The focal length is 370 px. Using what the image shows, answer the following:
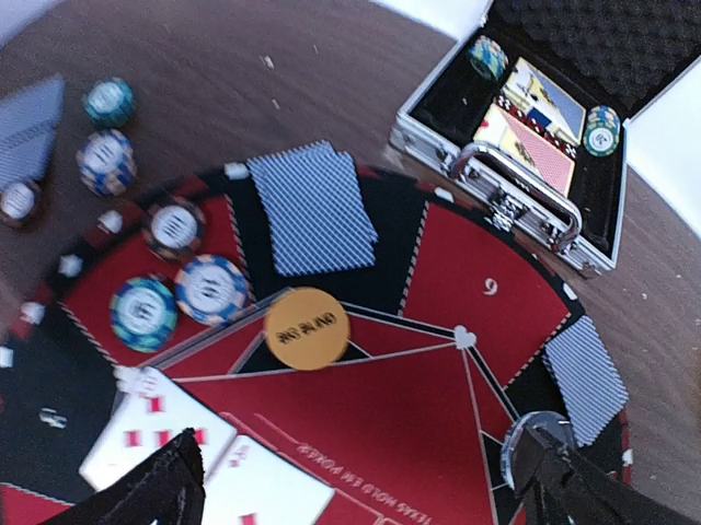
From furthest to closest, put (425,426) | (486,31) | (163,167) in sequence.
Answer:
(486,31), (163,167), (425,426)

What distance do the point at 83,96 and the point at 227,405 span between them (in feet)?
0.94

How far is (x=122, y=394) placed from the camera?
0.578 feet

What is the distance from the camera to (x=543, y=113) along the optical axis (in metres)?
0.30

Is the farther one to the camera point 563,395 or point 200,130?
point 200,130

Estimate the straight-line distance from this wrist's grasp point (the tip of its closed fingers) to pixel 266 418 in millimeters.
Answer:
116

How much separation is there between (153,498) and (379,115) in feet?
0.95

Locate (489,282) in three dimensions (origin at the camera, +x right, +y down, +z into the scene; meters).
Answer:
(0.093, 0.016, 0.248)

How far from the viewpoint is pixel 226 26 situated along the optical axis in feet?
0.99

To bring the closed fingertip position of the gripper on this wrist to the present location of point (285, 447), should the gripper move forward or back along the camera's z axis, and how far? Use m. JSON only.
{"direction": "forward", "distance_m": 0.094}

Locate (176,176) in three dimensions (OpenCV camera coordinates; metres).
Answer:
(-0.125, -0.058, 0.234)

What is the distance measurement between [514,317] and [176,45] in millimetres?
372

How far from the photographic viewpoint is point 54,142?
0.738ft

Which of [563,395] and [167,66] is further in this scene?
[167,66]

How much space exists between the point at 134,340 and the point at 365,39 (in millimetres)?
331

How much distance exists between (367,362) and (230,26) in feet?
1.08

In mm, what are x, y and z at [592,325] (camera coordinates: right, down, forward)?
(186, 52, 250)

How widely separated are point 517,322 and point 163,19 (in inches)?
17.07

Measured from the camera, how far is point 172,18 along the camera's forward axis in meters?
0.30

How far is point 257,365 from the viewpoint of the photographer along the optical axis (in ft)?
0.66

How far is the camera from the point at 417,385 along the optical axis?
213 mm

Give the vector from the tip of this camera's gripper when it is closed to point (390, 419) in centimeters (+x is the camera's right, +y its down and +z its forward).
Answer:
(1.8, 3.9, 11.0)

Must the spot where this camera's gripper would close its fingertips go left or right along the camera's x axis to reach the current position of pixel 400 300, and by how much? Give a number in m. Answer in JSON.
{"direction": "right", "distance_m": 0.026}

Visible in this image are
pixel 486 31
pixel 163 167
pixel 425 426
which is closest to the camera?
pixel 425 426

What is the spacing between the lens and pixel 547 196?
0.22 m

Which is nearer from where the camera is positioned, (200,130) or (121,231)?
(121,231)

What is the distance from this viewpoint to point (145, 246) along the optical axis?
0.21 metres
